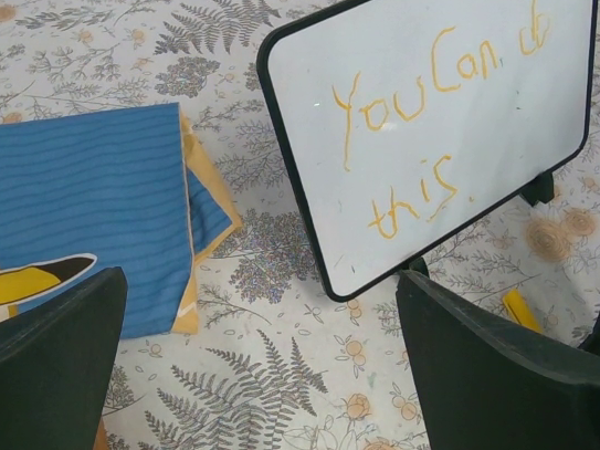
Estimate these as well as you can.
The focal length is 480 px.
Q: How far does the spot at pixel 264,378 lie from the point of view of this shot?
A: 36.3 centimeters.
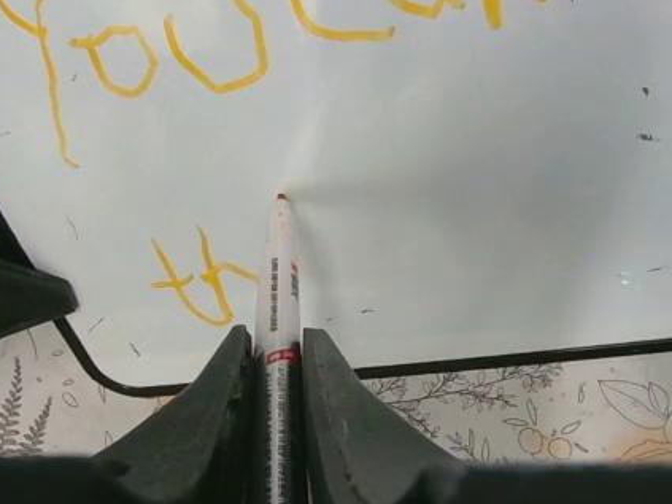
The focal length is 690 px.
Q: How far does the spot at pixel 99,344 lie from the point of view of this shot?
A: 26.2 centimeters.
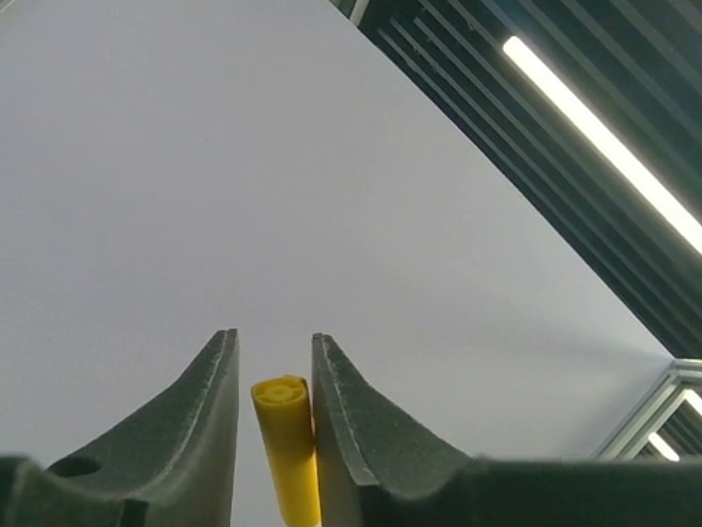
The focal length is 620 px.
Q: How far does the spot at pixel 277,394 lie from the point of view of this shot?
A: 13.6 centimeters.
